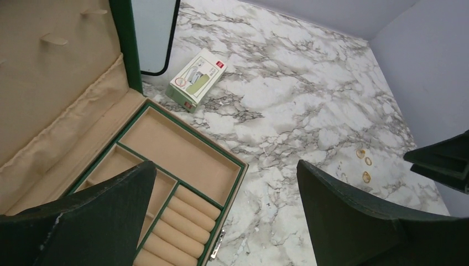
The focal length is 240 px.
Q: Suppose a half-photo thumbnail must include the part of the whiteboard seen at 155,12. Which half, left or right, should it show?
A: Left
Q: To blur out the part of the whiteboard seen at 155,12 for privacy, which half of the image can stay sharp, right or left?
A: Right
